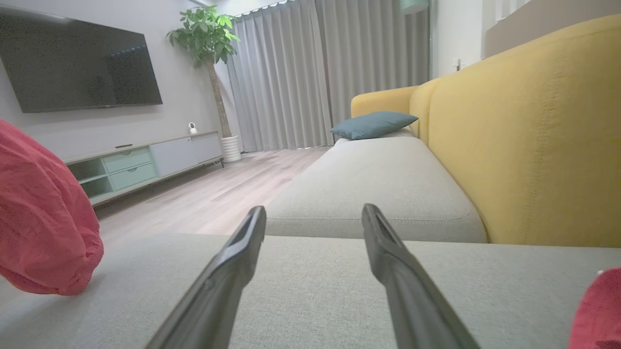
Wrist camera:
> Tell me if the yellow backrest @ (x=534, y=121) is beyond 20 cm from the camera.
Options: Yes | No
Yes
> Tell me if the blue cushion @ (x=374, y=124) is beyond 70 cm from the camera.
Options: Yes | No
Yes
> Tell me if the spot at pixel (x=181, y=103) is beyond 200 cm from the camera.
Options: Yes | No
Yes
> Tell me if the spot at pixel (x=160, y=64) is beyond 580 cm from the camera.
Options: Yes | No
No
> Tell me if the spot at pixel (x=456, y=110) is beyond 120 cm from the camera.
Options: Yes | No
No
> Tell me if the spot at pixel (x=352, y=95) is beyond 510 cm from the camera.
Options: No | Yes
No
